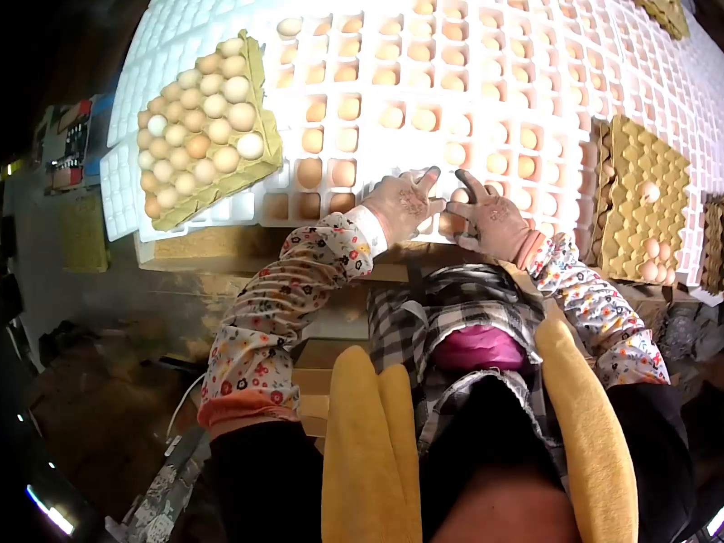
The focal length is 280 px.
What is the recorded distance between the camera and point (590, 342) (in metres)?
0.251

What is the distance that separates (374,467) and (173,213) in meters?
0.475

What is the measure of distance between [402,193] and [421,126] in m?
0.165

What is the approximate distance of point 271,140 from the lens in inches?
15.38

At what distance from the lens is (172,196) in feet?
1.219

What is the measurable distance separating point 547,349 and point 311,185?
0.403 meters

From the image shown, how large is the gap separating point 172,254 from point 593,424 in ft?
2.968

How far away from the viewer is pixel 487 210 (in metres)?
0.335

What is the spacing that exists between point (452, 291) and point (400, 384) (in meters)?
0.221

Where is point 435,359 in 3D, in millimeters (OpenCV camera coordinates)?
(69, 85, 251)

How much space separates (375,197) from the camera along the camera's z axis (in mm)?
338

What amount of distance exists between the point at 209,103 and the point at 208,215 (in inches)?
8.53

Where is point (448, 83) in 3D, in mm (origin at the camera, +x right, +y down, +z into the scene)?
(133, -319, 374)

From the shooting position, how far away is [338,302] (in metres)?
1.564

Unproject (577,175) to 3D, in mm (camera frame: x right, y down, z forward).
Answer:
(390, -184, 377)

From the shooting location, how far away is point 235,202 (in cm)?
45.8

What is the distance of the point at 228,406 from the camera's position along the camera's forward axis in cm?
17.5

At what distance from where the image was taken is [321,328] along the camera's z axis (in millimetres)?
1367
